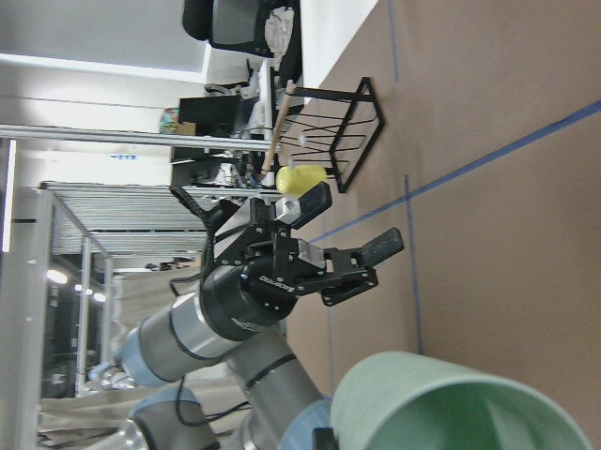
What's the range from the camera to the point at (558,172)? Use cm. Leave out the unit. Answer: 44.8
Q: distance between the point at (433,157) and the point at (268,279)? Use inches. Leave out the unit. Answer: 15.3
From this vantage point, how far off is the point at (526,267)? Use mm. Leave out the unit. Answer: 489
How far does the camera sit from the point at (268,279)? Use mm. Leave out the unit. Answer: 383
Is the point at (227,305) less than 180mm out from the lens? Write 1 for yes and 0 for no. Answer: 0
